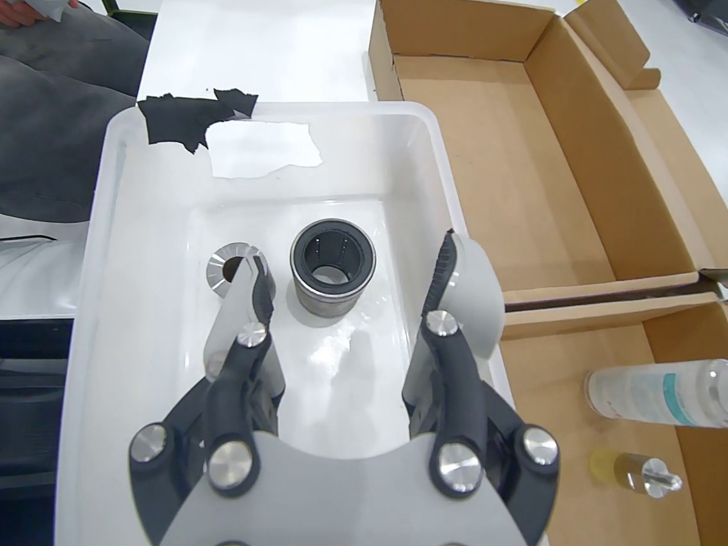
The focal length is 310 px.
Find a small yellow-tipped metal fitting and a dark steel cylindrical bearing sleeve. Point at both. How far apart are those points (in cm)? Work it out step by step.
Small yellow-tipped metal fitting: pixel (637, 475), depth ≈ 18.1 cm
Dark steel cylindrical bearing sleeve: pixel (333, 266), depth ≈ 24.0 cm
Difference across the image ≈ 24.6 cm
Depth difference = 24.0 − 18.1 = 5.9 cm
Total distance = √(difference across the image² + depth difference²) = √(24.6² + 5.9²) = 25.3 cm
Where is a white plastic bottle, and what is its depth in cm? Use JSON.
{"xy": [664, 391], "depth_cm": 17.7}
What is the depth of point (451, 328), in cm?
8.8
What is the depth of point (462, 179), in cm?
30.3
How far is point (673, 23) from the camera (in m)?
2.004
